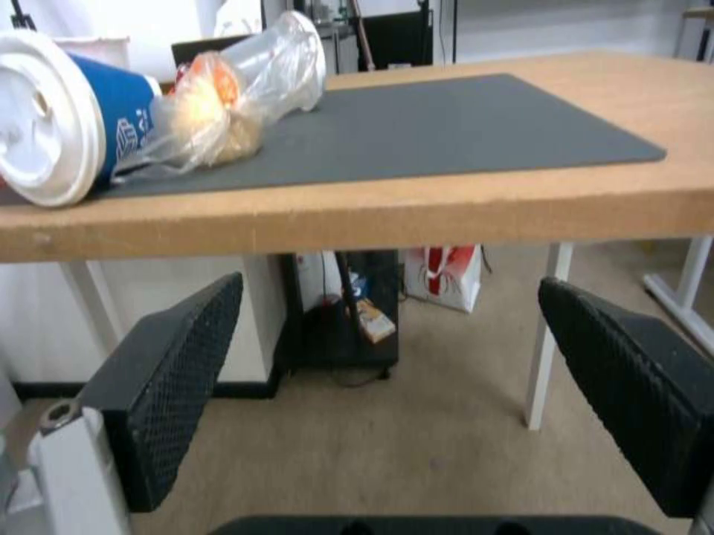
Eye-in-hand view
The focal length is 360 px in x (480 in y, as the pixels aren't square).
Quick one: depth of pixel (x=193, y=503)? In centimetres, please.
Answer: 91.2 cm.
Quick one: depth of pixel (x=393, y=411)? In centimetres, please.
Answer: 107.5 cm.
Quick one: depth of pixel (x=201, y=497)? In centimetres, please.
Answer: 92.3 cm.
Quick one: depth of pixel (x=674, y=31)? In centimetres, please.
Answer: 240.6 cm.
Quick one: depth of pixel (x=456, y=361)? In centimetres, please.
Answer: 120.5 cm.
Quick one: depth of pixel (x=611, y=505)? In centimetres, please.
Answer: 80.4 cm.
